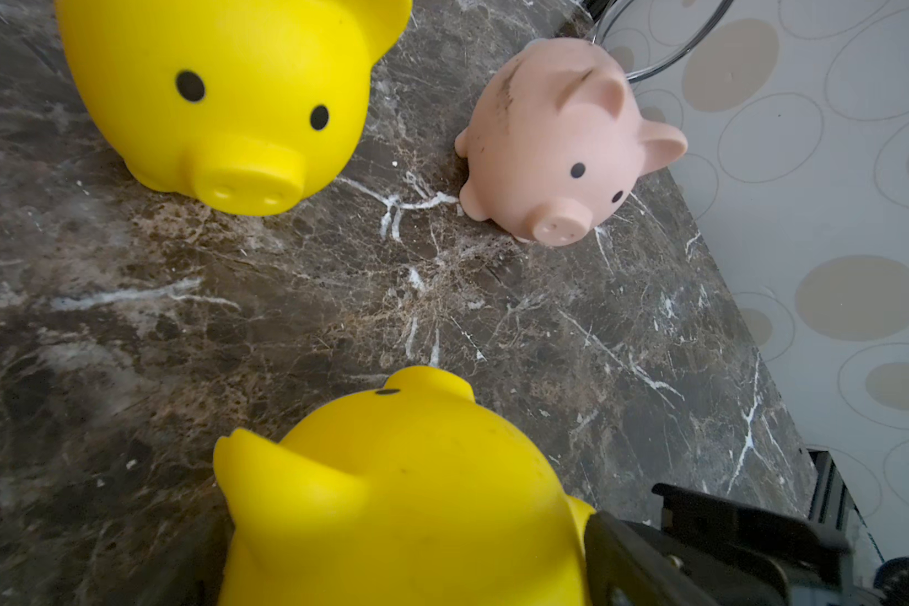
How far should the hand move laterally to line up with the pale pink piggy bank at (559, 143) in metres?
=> right: 0.084 meters
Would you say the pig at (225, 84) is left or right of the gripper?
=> left
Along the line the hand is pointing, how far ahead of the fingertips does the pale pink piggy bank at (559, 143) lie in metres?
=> 0.156 meters
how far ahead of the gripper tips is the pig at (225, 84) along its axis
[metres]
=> 0.058 meters
